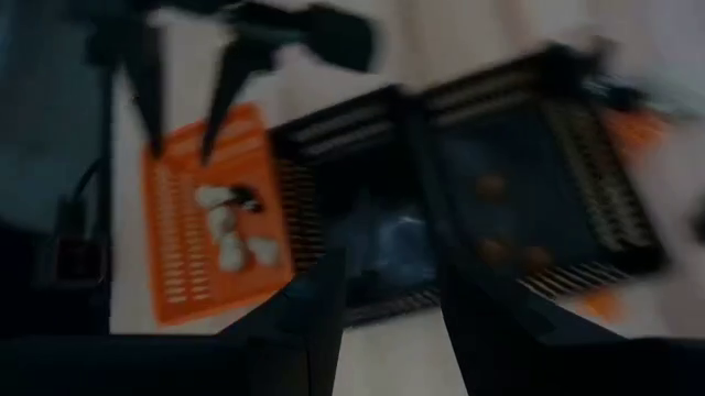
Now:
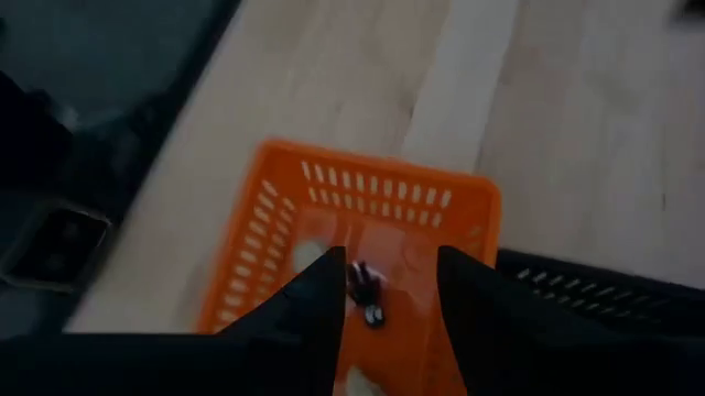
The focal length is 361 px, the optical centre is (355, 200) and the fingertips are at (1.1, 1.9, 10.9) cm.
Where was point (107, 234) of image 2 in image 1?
[106, 254]
